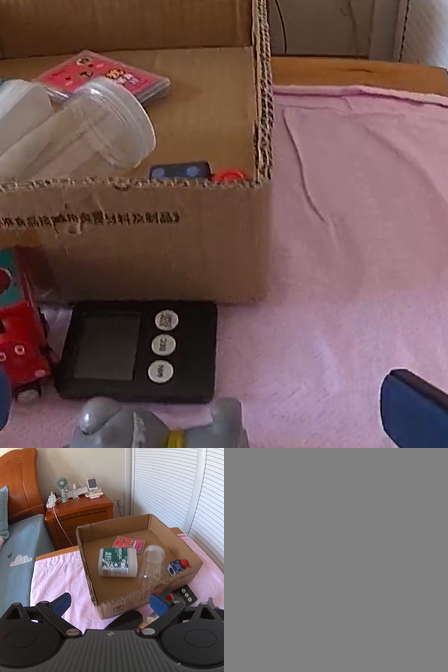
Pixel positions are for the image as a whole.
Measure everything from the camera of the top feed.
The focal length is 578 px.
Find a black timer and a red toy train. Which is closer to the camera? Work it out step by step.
Black timer: pixel (138, 349), depth ≈ 25.2 cm
Red toy train: pixel (1, 317), depth ≈ 22.2 cm
Comparison: 22.2 < 25.2
Closer to the camera: red toy train
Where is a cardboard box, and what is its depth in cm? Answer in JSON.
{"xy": [61, 240], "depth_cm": 24.3}
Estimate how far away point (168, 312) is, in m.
0.264
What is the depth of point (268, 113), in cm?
25.5
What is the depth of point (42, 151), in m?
0.290
